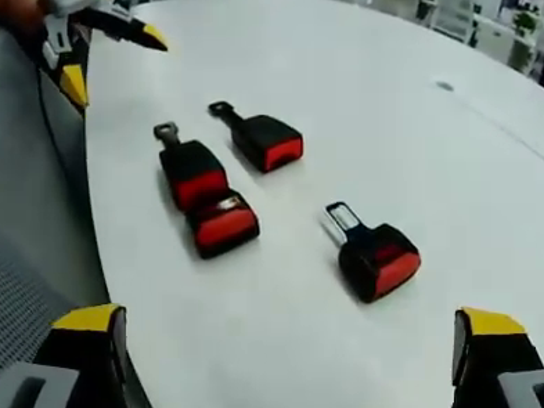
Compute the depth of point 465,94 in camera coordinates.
~18.9 inches

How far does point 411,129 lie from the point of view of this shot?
~14.6 inches

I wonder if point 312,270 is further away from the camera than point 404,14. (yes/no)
no

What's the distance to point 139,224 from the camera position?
~9.8 inches

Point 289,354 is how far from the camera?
~7.1 inches

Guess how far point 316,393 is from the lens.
~6.4 inches

